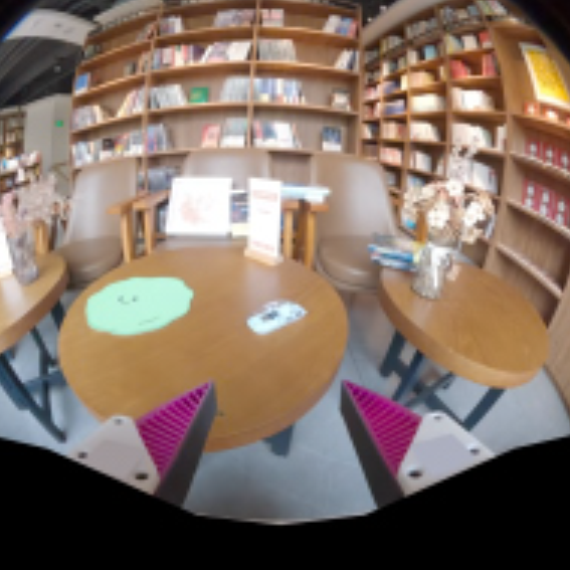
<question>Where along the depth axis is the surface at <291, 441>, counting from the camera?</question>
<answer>770 millimeters</answer>
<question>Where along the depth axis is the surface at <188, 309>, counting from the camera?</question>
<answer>496 millimeters</answer>
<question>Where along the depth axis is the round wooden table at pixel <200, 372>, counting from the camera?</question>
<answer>359 millimeters</answer>
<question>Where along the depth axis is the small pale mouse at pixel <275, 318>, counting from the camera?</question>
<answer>476 millimeters</answer>
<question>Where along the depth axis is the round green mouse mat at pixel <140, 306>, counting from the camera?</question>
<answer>484 millimeters</answer>
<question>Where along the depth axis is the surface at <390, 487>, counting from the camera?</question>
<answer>63 millimeters</answer>
